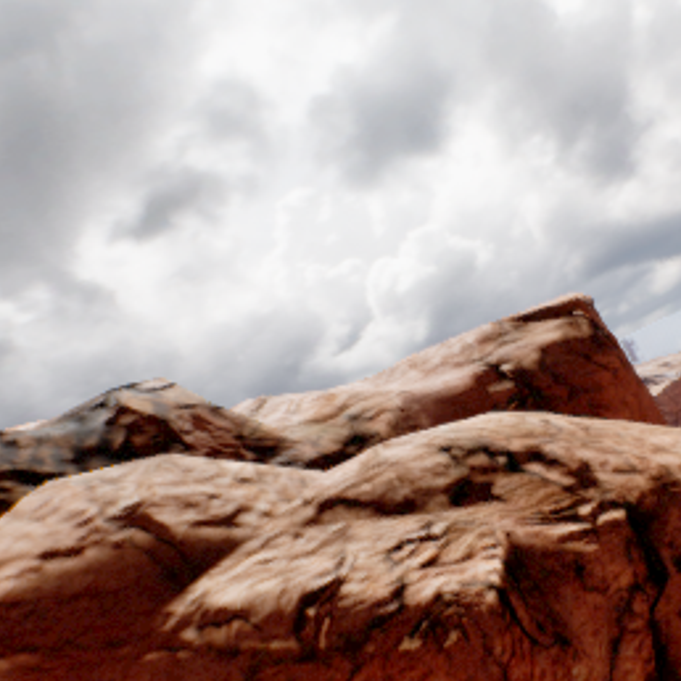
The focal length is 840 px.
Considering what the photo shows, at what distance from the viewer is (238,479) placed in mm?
19443

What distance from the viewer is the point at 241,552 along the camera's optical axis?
17000 millimetres

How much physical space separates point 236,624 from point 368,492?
4257 millimetres

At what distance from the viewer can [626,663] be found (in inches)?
579

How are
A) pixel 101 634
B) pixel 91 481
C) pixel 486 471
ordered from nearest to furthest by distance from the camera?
pixel 101 634
pixel 486 471
pixel 91 481

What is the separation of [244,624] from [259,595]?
60cm

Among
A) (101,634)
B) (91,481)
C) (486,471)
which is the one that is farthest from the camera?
(91,481)

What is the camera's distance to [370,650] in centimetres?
1377

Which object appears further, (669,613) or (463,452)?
(463,452)

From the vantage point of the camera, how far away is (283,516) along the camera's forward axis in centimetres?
1807

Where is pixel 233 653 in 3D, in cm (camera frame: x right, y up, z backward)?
(-172, -540, -1457)

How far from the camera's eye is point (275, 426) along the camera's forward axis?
24.4 meters

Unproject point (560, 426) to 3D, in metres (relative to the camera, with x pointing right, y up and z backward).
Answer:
(5.84, -2.34, -21.38)

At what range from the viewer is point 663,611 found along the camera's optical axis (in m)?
16.3

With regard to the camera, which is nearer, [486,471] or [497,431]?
[486,471]

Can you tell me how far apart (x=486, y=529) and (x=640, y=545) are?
337cm

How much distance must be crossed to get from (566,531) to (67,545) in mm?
9685

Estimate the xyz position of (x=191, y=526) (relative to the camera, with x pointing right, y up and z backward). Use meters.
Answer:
(-2.84, -3.84, -17.54)

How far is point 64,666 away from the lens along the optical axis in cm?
1523

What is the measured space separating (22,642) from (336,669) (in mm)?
5739

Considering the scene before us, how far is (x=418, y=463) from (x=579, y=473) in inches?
142

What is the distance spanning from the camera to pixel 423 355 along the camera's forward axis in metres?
29.3

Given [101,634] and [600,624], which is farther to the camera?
[101,634]
